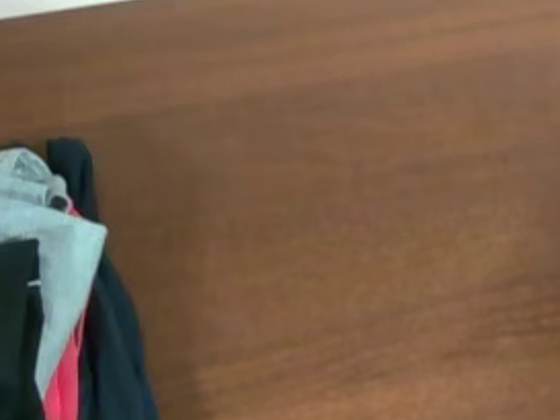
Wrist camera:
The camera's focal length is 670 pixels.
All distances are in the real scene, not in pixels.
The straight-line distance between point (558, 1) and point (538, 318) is 0.35 metres.
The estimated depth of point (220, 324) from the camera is 0.48 metres.
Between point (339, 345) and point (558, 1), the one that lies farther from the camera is point (558, 1).
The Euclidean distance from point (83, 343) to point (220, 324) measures 0.10 metres.
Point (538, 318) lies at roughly 0.49 metres from the camera.
